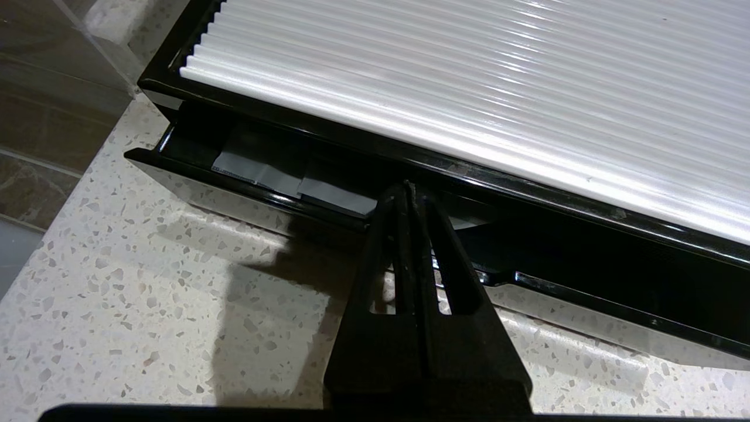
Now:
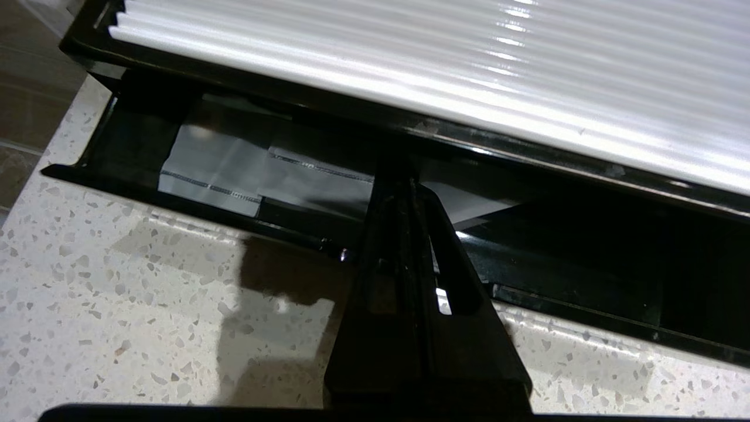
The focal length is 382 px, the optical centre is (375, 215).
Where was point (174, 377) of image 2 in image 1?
[200, 389]
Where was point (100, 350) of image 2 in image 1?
[129, 359]
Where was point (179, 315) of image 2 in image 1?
[207, 329]
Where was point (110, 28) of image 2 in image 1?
[181, 68]
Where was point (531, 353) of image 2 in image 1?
[536, 378]
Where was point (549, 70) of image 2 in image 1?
[561, 124]
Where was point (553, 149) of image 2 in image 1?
[564, 192]
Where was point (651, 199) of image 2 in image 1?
[649, 239]
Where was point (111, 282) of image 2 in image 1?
[143, 295]
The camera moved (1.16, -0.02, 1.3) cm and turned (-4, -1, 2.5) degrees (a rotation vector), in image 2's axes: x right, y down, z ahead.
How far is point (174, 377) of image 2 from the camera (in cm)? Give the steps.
Same point in image 1: (200, 389)
Lens distortion: small
With the camera's turn undone = (200, 389) rotated by (4, 1, -2.5) degrees = (220, 364)
Disparity in x = 220 - 174 = 46 px
Pixels from centre = 220 - 375 = -155 px
Depth = (focal length * move right - pixels from centre * move ahead) / disparity = (382 * 1.16 - (-155) * 1.3) / 46 = (443.12 - (-201.5)) / 46 = 644.62 / 46 = 14.0 cm
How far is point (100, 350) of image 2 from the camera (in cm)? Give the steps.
Same point in image 1: (129, 359)
Lens distortion: small
With the camera's turn undone = (129, 359) rotated by (4, 1, -2.5) degrees = (150, 338)
Disparity in x = 150 - 100 = 50 px
Pixels from centre = 150 - 375 = -225 px
Depth = (focal length * move right - pixels from centre * move ahead) / disparity = (382 * 1.16 - (-225) * 1.3) / 50 = (443.12 - (-292.5)) / 50 = 735.62 / 50 = 14.7 cm
